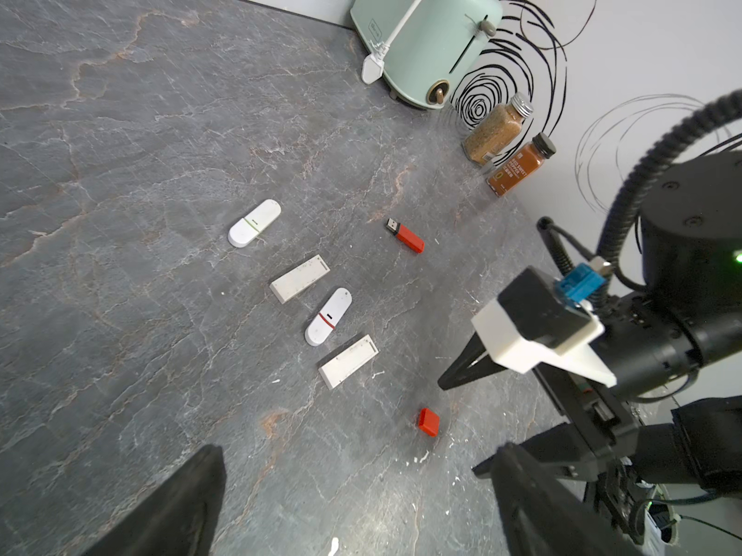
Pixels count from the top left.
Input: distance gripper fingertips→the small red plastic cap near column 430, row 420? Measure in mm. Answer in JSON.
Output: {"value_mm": 199}
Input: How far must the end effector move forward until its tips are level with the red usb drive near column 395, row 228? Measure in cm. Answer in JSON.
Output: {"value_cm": 29.3}
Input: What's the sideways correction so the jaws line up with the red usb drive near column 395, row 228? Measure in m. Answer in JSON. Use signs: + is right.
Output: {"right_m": 0.046}
